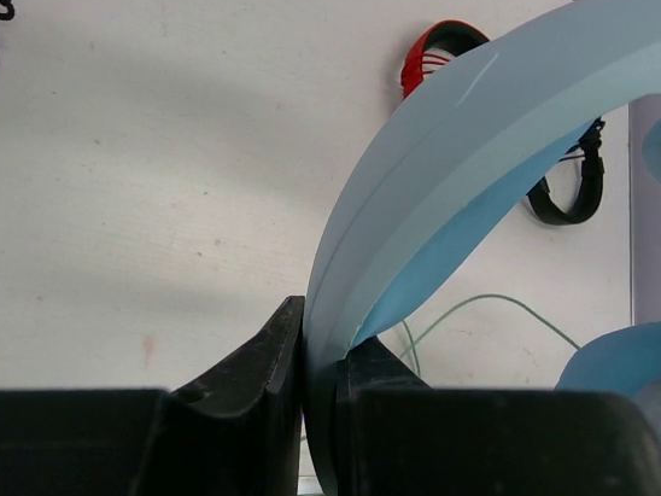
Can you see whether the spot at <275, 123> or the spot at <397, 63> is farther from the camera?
The spot at <397, 63>, it's more distant.
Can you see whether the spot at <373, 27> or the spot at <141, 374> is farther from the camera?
The spot at <373, 27>, it's more distant.
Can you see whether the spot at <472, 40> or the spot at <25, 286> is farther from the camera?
The spot at <472, 40>, it's more distant.
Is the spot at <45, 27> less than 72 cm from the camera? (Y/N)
Y
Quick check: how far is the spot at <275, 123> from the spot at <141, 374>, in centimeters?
Just about 26.1 cm.
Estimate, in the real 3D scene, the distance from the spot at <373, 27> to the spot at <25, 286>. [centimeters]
I'd say 43.6 cm.
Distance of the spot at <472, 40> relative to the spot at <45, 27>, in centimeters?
~44.7 cm
